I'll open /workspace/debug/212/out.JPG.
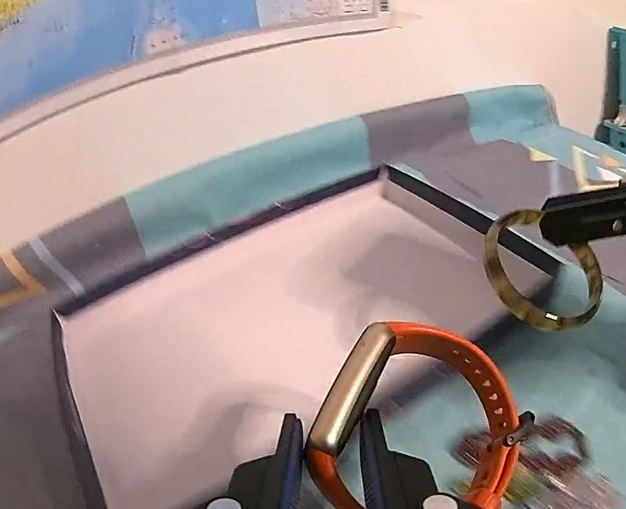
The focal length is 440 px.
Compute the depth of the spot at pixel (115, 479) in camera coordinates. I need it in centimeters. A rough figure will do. 19 cm
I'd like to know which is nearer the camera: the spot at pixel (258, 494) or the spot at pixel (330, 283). the spot at pixel (258, 494)
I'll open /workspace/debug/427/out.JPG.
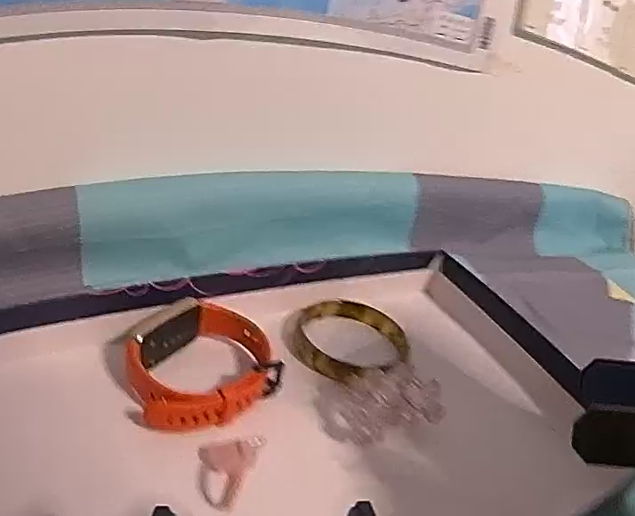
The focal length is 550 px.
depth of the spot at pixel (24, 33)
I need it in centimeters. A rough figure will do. 25 cm
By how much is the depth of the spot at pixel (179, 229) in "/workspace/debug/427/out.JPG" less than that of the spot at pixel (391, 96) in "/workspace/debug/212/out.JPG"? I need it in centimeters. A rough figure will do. 14 cm
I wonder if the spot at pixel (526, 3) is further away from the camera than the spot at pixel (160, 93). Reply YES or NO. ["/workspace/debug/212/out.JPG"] YES
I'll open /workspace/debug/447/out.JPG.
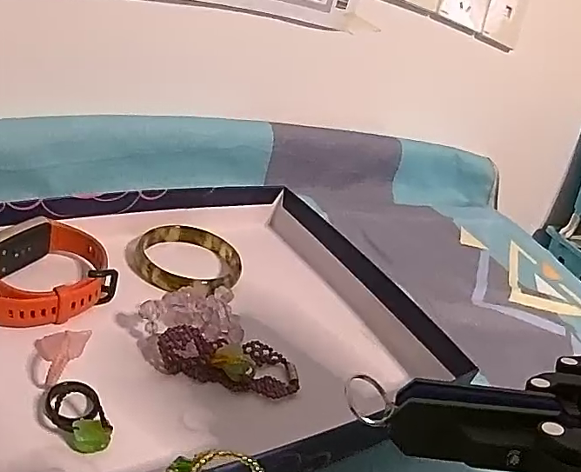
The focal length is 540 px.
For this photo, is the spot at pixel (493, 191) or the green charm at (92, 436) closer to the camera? the green charm at (92, 436)
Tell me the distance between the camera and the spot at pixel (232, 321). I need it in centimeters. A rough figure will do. 26 cm
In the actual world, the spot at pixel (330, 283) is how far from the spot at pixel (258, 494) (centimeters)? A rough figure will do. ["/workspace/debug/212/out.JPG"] 23 cm
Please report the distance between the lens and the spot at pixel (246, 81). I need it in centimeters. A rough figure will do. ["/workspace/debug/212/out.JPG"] 38 cm
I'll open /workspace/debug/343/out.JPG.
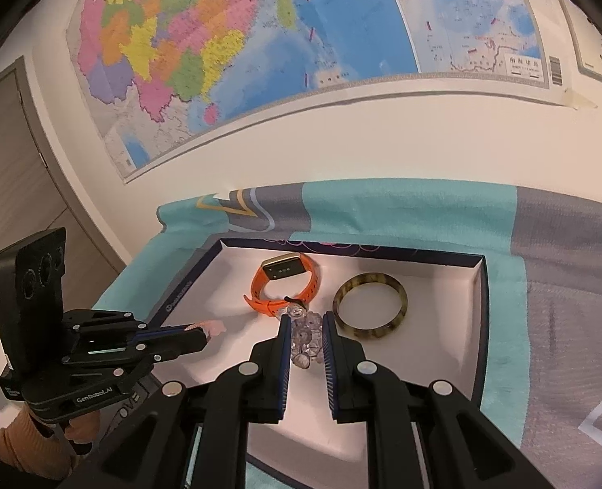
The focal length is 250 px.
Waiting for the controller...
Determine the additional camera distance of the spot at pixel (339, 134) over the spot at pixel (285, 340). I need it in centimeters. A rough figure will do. 16 cm
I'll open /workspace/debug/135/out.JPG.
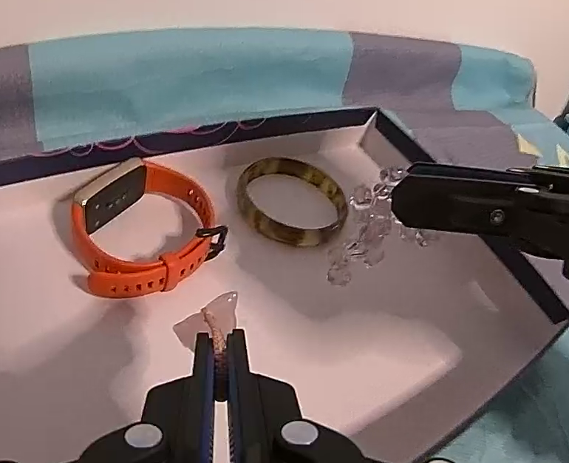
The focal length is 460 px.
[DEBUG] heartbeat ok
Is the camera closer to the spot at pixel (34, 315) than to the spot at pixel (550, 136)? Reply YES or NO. YES
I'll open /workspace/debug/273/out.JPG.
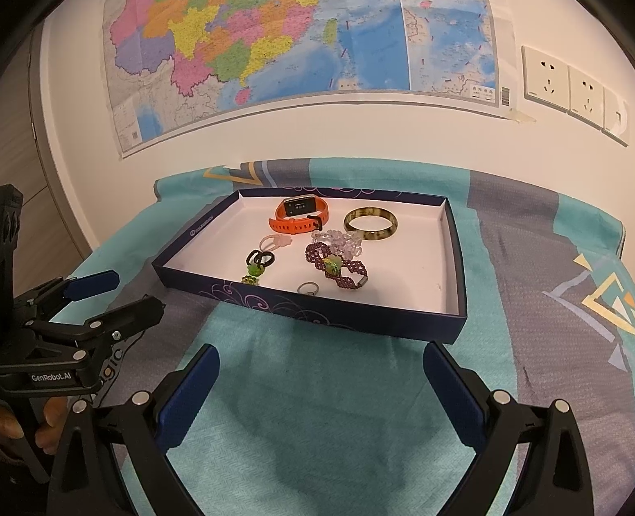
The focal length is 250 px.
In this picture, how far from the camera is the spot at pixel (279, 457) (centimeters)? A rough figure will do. 11 cm
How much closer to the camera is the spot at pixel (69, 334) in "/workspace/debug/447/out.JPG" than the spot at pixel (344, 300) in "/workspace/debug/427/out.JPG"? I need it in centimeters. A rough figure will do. 11 cm
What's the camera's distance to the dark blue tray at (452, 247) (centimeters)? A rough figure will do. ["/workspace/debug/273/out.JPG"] 22 cm
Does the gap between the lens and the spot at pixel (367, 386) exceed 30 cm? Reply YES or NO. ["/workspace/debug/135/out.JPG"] NO
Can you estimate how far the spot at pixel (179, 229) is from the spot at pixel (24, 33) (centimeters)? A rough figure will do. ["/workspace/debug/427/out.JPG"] 16 cm
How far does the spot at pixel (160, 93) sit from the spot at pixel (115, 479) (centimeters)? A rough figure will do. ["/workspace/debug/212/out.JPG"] 30 cm
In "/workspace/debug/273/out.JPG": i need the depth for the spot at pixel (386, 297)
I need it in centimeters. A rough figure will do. 20 cm
